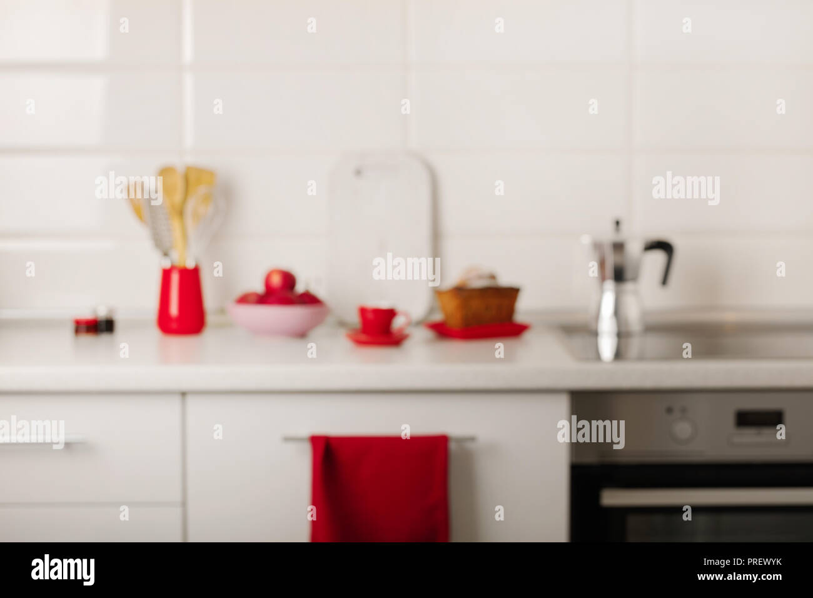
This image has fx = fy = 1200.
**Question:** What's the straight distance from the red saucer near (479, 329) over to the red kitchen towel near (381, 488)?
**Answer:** Approx. 1.2 ft

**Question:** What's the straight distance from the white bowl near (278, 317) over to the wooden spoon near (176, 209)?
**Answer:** Approx. 1.0 ft

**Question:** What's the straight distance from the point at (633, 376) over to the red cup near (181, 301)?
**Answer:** Approx. 2.6 ft

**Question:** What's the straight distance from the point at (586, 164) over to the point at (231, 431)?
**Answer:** Approx. 2.9 ft

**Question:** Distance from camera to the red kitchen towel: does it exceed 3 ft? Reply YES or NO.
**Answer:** YES

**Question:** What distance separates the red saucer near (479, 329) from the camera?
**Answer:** Approx. 6.7 ft

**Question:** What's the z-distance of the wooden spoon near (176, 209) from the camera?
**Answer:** Approx. 7.1 ft

